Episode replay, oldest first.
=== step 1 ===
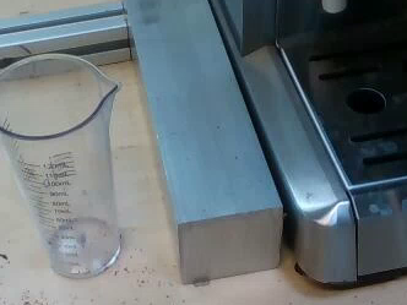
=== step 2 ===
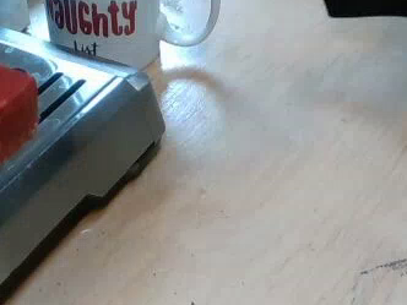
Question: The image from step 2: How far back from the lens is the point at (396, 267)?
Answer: 38.7 centimeters or so.

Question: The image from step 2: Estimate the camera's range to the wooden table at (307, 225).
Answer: Looks like 41.0 centimeters.

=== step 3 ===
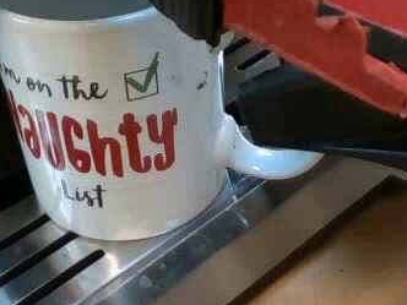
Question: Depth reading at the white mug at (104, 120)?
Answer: That's 25.1 centimeters.

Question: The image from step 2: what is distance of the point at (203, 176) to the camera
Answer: 44.1 centimeters.

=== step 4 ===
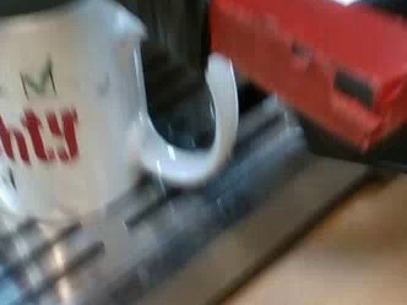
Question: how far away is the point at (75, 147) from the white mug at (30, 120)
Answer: roughly 2.2 centimeters

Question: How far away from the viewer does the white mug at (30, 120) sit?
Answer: Somewhere near 27.8 centimeters.

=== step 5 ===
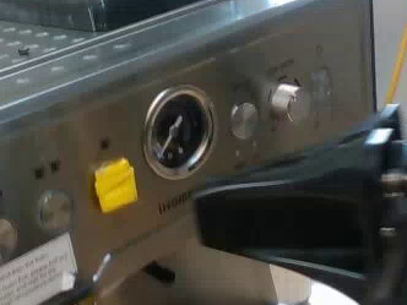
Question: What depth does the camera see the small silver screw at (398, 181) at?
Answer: Estimated at 22.6 centimeters.

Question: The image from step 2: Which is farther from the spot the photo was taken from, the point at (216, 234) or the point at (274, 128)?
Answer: That's the point at (274, 128).

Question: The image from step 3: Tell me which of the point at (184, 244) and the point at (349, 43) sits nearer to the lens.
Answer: Pretty sure it's the point at (349, 43).

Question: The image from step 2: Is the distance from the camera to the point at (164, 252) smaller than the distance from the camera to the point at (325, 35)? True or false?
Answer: True

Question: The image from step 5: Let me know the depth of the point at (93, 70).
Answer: It's 32.1 centimeters away.

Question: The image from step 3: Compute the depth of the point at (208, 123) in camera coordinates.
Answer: About 27.5 centimeters from the camera.

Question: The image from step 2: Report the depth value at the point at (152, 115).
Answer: Maybe 43.3 centimeters.

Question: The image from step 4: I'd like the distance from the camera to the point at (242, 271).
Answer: 33.3 centimeters.

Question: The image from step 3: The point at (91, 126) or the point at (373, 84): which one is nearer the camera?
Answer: The point at (373, 84), I think.

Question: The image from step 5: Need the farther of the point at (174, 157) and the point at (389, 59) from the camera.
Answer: The farther one is the point at (389, 59).

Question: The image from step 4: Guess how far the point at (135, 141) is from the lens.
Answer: It's 30.9 centimeters away.

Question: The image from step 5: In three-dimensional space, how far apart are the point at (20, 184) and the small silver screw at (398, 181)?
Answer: 15.1 centimeters or so.

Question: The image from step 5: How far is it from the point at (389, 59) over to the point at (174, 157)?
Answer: roughly 118.2 centimeters

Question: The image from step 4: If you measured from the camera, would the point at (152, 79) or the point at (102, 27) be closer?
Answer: Should be the point at (102, 27).

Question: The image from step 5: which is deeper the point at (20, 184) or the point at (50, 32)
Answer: The point at (50, 32) is the more distant one.

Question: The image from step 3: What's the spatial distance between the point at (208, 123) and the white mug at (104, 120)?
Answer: approx 4.3 centimeters

